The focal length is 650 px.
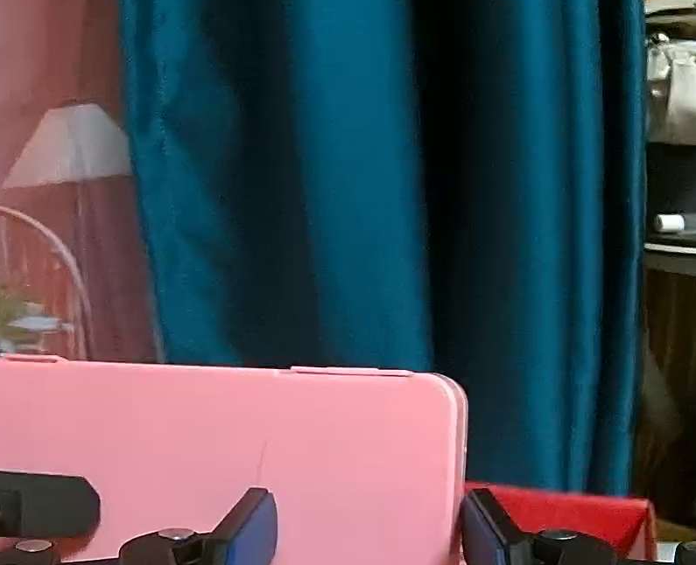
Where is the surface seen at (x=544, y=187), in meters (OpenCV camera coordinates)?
(0.145, -0.073, 0.469)

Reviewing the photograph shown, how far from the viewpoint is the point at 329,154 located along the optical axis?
46.3 centimetres

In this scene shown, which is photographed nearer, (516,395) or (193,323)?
(516,395)

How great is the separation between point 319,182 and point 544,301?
194mm

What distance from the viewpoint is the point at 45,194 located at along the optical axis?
0.933m

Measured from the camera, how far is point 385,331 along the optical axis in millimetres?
510

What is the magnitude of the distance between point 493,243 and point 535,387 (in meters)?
0.122

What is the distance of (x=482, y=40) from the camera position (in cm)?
45.9

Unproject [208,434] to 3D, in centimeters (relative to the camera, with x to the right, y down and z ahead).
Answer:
(-3.4, 3.6, 15.2)

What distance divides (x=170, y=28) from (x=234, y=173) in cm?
13.0

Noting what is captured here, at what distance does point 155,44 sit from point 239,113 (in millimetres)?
91

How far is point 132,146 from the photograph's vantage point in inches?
20.12

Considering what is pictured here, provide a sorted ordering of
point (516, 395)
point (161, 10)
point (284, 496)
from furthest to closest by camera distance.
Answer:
1. point (516, 395)
2. point (161, 10)
3. point (284, 496)

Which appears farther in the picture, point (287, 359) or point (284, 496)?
point (287, 359)

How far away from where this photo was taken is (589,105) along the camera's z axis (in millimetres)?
469

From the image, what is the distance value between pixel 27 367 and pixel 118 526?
55 millimetres

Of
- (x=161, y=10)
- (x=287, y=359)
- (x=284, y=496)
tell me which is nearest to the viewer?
(x=284, y=496)

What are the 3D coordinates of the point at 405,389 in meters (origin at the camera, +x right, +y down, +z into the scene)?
(0.013, 0.024, 0.146)

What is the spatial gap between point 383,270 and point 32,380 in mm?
344

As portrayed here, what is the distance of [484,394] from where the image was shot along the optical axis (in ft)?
1.731

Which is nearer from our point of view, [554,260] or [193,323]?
[554,260]

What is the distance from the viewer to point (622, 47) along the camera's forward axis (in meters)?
0.493

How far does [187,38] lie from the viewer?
18.86 inches
